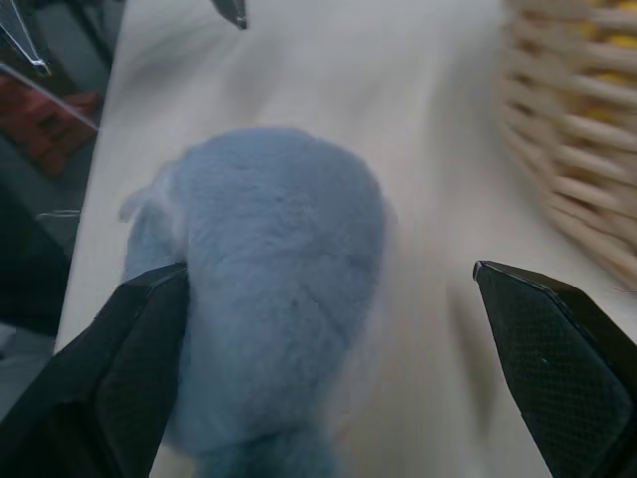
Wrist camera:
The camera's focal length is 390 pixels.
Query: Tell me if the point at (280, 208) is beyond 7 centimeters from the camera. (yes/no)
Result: yes
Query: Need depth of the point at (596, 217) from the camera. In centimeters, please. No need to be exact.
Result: 12 centimeters
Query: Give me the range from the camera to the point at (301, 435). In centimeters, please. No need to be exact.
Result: 7 centimeters
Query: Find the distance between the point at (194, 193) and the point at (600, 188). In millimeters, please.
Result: 115 millimeters
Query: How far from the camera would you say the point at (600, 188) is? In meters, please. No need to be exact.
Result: 0.11 meters
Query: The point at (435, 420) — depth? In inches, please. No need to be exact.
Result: 4 inches
